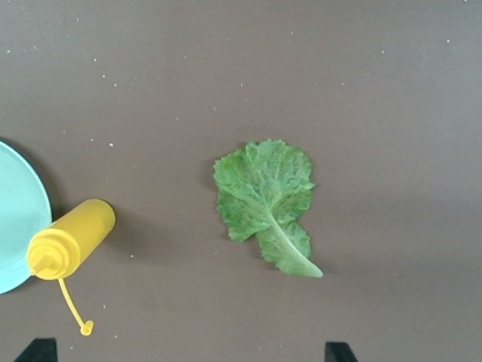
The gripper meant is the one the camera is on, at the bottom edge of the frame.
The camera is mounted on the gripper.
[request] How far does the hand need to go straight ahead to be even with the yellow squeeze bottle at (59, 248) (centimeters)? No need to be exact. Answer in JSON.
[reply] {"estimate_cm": 23}
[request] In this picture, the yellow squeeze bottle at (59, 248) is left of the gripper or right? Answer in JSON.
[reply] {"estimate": "left"}
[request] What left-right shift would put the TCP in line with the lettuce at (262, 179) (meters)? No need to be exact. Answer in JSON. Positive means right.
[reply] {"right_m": 0.06}
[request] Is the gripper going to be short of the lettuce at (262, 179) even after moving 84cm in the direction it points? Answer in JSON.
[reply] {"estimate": false}
